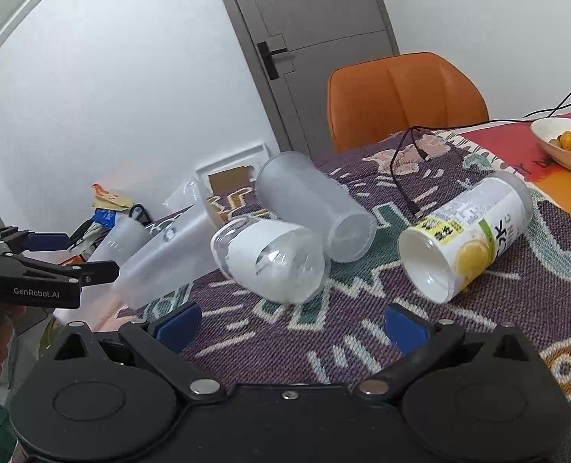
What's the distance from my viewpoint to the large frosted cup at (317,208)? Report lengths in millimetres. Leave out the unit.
268
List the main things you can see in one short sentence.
There are several cups lying on their sides, an orange chair, a grey door, a black cable, part of a bowl, and black gripper parts.
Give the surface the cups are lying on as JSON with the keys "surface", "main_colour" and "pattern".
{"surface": "cloth-covered table", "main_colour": "dark purple", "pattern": "light and green abstract markings"}
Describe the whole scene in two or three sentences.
Several clear, frosted and printed cups lie on their sides on a table covered with a patterned cloth. A black gripper with blue pads reaches in from the bottom edge, and part of another gripper shows at the left. Behind the table are an orange chair, a pale wall and a grey door.
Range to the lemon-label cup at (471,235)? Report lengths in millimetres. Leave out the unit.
166
